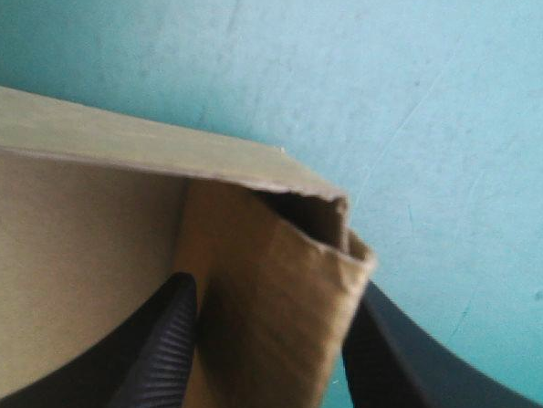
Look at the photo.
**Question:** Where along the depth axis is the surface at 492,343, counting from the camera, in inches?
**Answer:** 8.6

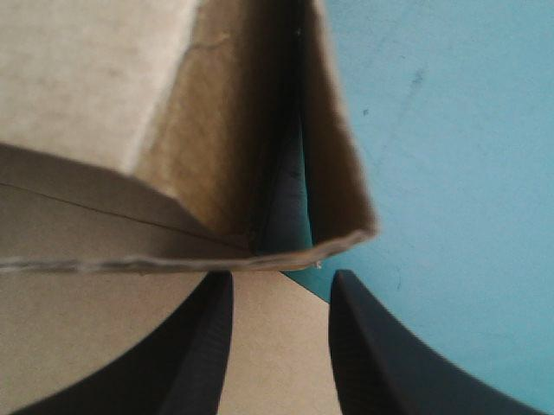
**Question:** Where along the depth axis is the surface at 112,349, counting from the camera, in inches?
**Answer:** 9.8

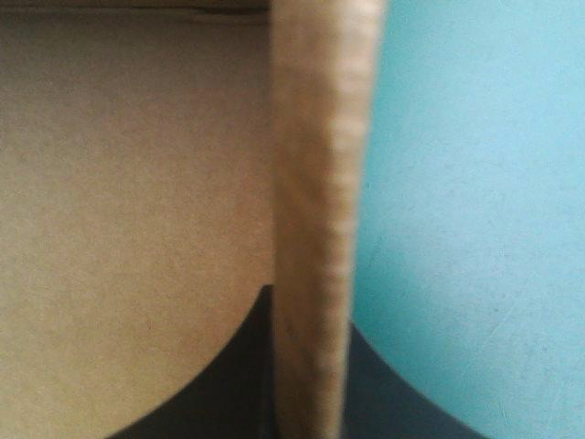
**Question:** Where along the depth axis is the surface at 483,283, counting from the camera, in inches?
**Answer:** 11.0

